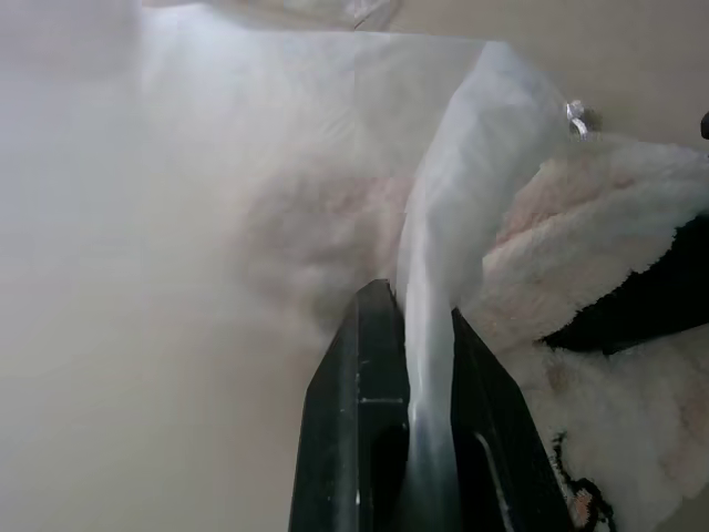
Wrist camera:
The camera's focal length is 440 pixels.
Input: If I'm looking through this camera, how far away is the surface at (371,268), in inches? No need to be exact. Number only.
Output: 4
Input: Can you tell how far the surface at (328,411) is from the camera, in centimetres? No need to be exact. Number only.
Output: 6
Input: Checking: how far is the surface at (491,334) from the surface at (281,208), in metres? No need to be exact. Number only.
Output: 0.06
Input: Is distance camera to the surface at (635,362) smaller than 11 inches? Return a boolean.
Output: true
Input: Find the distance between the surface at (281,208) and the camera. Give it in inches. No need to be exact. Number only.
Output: 4
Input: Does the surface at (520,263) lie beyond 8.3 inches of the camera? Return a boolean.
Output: false
